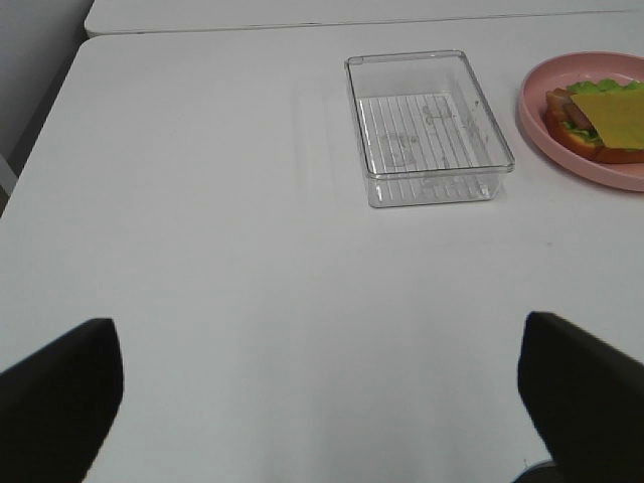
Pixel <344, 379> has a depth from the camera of 360 millimeters.
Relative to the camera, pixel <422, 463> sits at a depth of 322 millimeters.
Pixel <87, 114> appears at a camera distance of 568 millimeters.
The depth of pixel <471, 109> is 527 millimeters.
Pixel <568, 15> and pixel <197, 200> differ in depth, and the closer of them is pixel <197, 200>.
